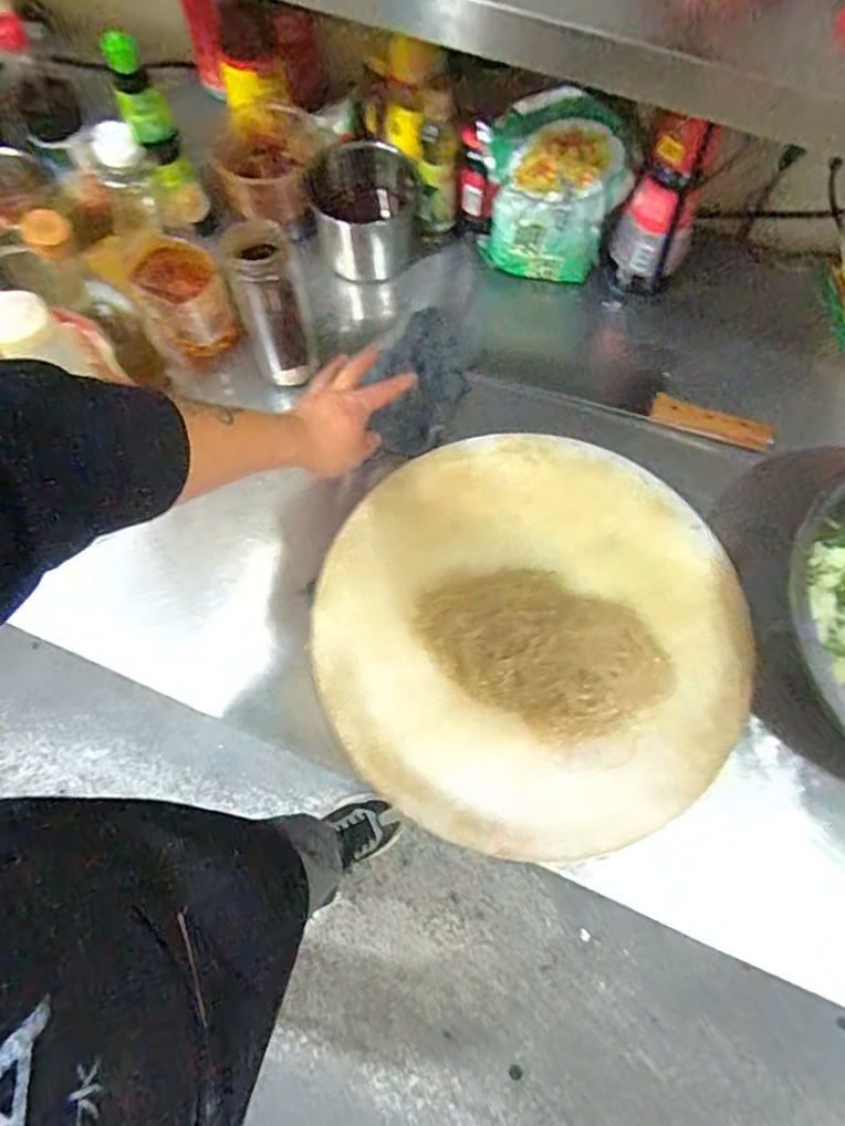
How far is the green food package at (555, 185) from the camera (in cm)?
71.6
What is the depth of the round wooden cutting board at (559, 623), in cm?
61.0
